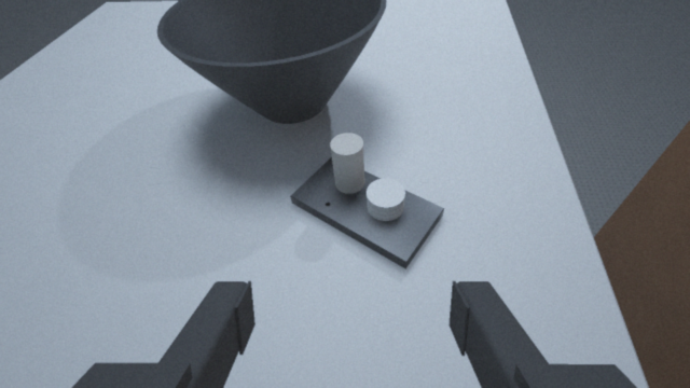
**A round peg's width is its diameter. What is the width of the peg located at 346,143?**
23 mm

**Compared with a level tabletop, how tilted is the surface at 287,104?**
57°

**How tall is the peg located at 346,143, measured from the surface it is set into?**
39 mm

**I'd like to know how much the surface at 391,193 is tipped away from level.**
0°

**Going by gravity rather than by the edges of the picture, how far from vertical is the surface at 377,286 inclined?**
90°

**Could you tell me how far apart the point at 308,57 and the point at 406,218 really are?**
126 mm

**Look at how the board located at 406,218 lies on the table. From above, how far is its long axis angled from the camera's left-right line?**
37°

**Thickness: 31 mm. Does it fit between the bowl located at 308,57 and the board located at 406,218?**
yes

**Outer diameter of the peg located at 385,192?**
26 mm

